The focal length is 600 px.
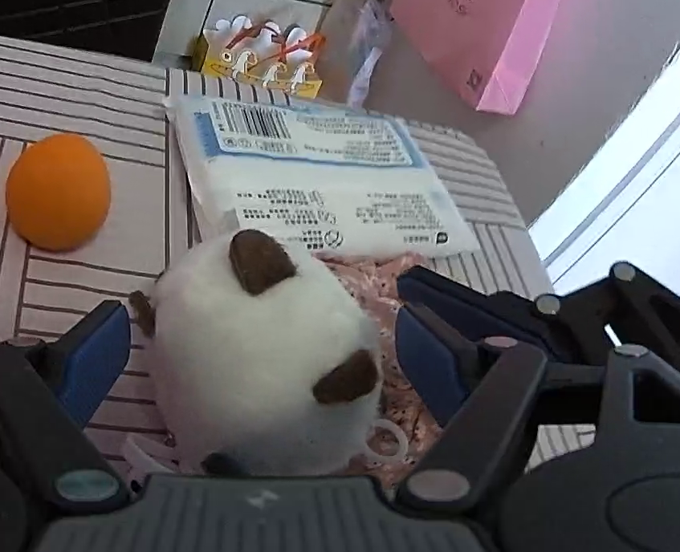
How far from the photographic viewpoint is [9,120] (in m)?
0.232

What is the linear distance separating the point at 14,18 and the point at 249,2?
1.695 feet

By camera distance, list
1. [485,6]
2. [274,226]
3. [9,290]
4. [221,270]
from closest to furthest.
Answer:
[221,270] < [9,290] < [274,226] < [485,6]

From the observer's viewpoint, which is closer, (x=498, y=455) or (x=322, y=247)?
(x=498, y=455)

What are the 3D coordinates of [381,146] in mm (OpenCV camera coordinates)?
(22, -67, 309)

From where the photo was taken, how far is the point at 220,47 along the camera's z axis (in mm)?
1094

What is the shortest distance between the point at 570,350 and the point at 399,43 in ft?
3.421

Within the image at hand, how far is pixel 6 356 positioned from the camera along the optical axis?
9.0 centimetres

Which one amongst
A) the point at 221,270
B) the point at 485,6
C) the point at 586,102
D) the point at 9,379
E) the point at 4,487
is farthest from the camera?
the point at 485,6

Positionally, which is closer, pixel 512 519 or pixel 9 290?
pixel 512 519

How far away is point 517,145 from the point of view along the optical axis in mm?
849

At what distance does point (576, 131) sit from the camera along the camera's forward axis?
74.7cm

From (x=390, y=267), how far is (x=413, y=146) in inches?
3.74

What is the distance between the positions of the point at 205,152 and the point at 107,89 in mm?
72

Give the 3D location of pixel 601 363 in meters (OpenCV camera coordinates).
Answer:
(0.069, 0.025, 0.146)

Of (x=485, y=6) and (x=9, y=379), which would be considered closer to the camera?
(x=9, y=379)

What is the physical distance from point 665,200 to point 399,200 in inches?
28.88

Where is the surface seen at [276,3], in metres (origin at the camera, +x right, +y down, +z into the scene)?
(-0.121, -0.548, 1.117)

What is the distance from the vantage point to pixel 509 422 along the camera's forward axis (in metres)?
0.080

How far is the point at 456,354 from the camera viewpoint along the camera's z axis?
112 millimetres

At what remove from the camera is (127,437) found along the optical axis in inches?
7.27

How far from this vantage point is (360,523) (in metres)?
0.058

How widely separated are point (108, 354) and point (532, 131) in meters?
0.803
